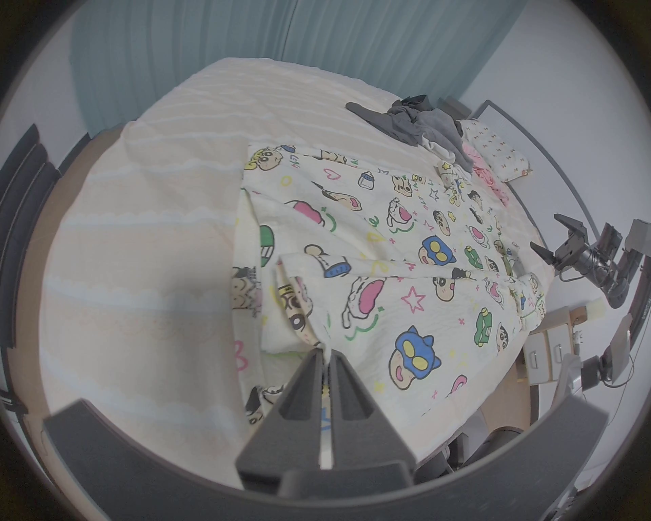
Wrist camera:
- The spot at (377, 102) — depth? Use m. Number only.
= 0.509
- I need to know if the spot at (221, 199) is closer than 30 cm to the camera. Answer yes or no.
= Yes
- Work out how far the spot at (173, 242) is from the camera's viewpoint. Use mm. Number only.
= 119
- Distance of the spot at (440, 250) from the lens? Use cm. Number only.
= 19.5
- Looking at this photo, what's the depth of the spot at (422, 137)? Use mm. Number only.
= 387
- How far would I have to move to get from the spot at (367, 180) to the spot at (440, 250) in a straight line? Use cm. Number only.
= 13.4
